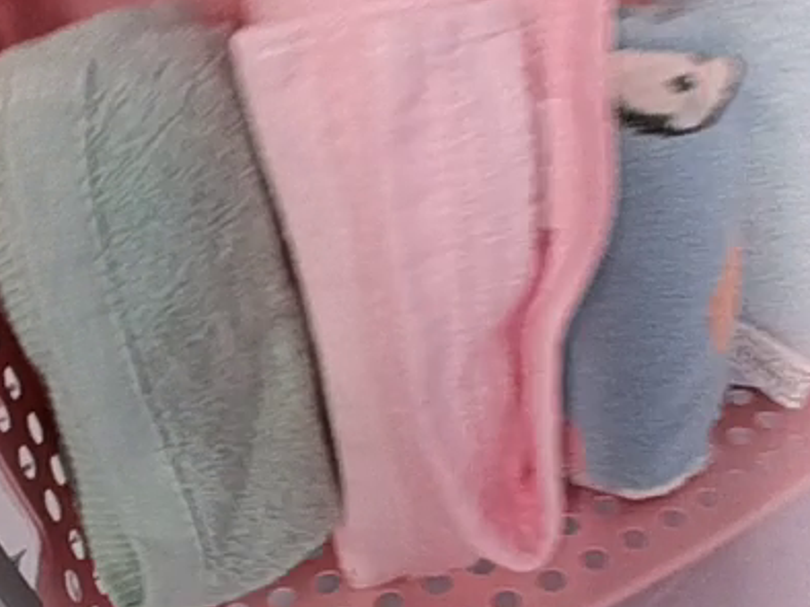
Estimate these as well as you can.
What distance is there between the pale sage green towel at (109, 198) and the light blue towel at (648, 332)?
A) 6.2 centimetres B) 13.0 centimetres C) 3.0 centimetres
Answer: B) 13.0 centimetres
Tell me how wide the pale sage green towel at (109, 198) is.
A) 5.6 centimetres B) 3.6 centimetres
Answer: A) 5.6 centimetres
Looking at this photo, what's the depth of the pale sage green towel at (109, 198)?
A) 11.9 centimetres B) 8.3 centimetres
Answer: A) 11.9 centimetres
